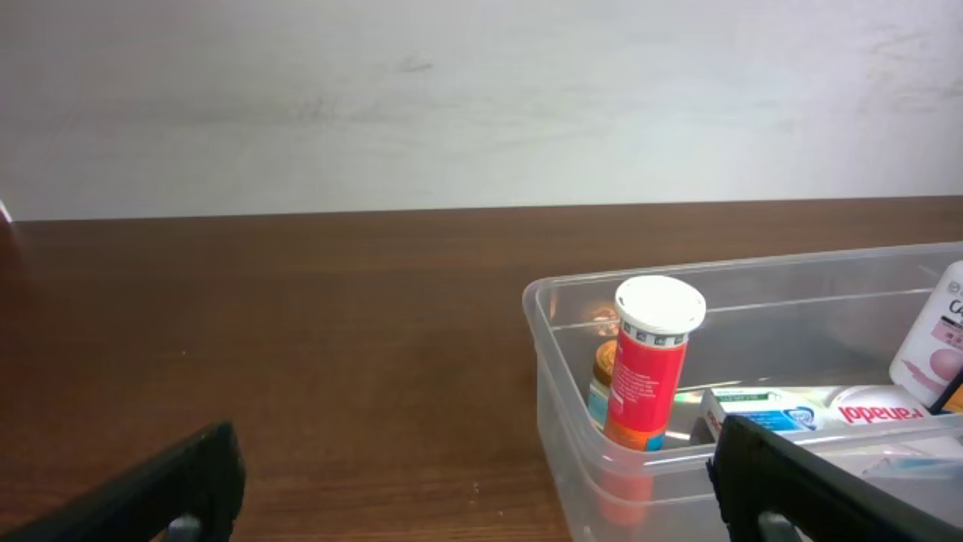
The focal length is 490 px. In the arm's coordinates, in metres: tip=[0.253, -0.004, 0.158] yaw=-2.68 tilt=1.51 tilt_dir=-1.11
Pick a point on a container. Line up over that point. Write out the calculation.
Container: at (810, 316)
Where the gripper would land: below the picture
Offset right in the picture ≈ 0.219 m
Offset up in the picture ≈ 0.200 m
Picture right, in the arm's axes = (cos(yaw), sin(yaw)) = (cos(-2.68), sin(-2.68)) = (-0.895, -0.445)
Picture up, in the arm's axes = (-sin(yaw), cos(yaw)) = (0.445, -0.895)
Move = offset right × picture right + offset up × picture up = 0.219 × (-0.895, -0.445) + 0.200 × (0.445, -0.895) = (-0.107, -0.276) m
New position = tip + move = (0.253, -0.004) + (-0.107, -0.276) = (0.146, -0.280) m
Length of the move = √((-0.107)² + (-0.276)²) = 0.296 m
Lined up before moving (within 0.02 m)? 0.296 ≥ 0.02, so no
